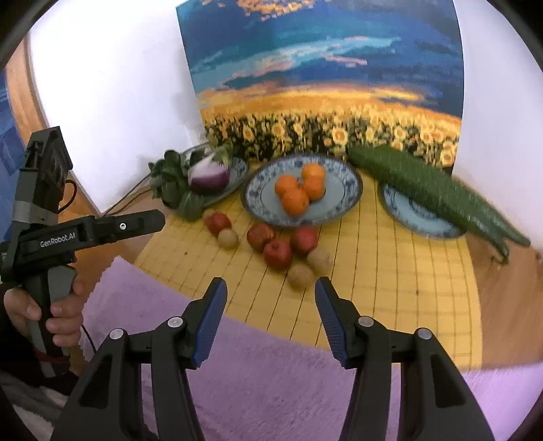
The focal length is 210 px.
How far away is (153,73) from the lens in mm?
313

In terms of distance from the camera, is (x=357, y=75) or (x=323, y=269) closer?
(x=323, y=269)

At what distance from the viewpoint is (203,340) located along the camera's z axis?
70 mm

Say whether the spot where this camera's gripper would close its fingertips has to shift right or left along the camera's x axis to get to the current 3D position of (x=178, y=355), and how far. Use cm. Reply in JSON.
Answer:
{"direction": "left", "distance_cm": 3.4}

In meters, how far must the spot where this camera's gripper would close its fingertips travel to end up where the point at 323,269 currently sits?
0.087

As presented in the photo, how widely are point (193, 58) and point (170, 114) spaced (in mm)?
152

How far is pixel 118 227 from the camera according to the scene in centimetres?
12.4

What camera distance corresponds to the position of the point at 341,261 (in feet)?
0.712

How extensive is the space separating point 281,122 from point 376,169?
0.610 feet

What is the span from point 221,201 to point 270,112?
18.0cm

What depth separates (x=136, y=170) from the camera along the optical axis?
0.438 metres

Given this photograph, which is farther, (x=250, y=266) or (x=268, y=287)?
(x=250, y=266)

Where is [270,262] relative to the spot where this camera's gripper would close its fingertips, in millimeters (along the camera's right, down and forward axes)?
(-2, -1, 82)

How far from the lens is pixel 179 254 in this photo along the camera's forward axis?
0.887 feet

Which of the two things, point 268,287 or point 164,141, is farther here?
point 164,141

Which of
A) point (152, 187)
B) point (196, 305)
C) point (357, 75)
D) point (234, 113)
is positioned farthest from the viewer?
point (234, 113)

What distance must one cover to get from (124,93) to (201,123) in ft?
0.704

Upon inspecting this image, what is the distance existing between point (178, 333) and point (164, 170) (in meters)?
0.290

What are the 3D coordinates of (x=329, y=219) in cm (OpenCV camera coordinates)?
(6.7, -0.9, 23.9)

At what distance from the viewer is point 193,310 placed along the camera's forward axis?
0.270 feet

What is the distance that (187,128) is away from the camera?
43.7 cm

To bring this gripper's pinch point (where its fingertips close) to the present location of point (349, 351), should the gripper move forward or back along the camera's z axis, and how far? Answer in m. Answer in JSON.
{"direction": "back", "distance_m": 0.067}

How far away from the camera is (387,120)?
264 millimetres

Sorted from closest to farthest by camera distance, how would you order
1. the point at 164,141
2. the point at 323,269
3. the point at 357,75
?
the point at 323,269, the point at 357,75, the point at 164,141

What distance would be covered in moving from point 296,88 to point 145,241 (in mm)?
360

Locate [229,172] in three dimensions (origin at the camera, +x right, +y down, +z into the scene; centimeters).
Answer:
(-6.8, -8.7, 31.9)

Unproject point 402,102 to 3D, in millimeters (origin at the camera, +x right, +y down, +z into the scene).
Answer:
(201, -192, 232)
